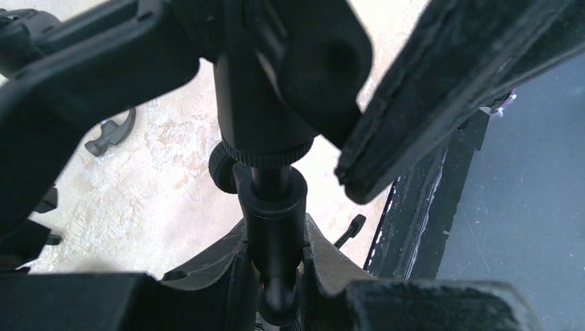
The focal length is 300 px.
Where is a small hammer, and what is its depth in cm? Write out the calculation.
Position in the image: (114, 132)
Opposite edges: (86, 148), (135, 116)
Span in pixels = √((135 - 86)² + (148 - 116)²) = 59 px
True span ≈ 5.8 cm
Depth = focal length · true span / span in pixels = 300 · 5.8 / 59 = 29.5 cm
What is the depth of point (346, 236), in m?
0.393
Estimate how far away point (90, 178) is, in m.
0.311
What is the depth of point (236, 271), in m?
0.075
